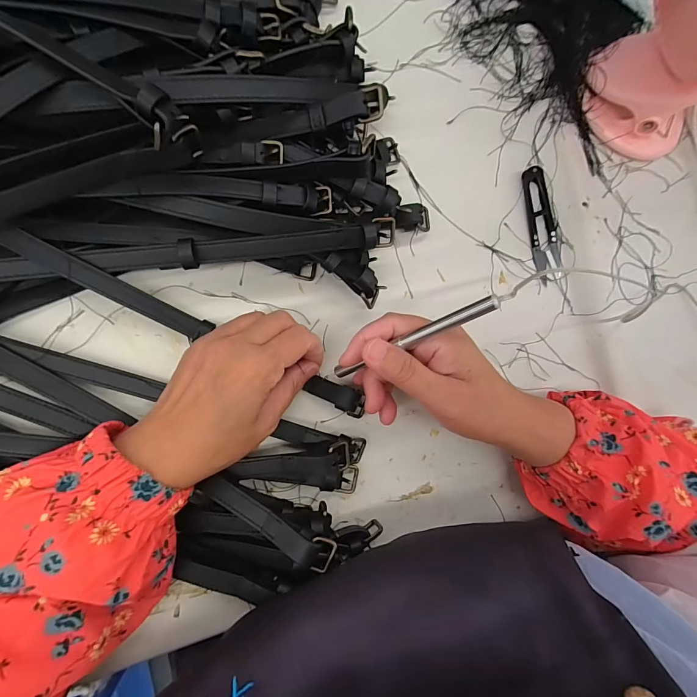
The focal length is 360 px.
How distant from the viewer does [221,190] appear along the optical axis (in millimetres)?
252

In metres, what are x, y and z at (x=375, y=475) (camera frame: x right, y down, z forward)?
(0.022, 0.104, 0.298)

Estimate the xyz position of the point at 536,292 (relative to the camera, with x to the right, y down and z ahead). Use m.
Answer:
(0.168, -0.050, 0.325)

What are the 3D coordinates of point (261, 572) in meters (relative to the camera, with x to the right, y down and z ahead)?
(-0.061, 0.158, 0.256)

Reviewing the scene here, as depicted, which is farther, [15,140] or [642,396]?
[642,396]

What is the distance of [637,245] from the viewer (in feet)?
1.10

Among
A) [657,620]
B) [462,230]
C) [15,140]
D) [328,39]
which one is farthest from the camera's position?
[462,230]

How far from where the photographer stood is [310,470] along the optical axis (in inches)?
10.48

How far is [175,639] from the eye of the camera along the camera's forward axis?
0.850ft

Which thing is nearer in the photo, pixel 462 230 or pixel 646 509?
pixel 646 509

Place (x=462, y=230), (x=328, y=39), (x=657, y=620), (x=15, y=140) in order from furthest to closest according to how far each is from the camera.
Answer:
(x=462, y=230) → (x=328, y=39) → (x=15, y=140) → (x=657, y=620)

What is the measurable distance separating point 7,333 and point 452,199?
0.36 meters

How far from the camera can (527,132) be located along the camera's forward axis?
32.2 centimetres

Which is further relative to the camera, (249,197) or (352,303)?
(352,303)

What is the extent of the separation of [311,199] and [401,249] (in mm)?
90

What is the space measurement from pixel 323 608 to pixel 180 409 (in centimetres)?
14.1

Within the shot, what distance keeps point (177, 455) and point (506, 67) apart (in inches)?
16.02

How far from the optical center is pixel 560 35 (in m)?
0.33

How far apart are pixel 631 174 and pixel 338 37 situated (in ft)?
0.94

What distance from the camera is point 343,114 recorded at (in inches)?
10.02

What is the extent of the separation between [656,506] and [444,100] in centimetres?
35.1

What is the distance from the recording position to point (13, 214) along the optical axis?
23.8cm

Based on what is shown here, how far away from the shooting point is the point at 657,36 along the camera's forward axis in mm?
294
